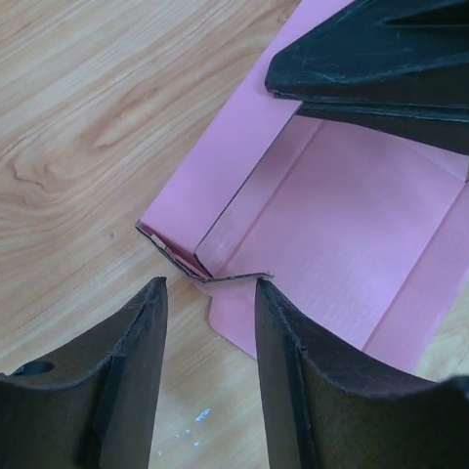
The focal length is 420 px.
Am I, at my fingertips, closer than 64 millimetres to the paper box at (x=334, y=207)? no
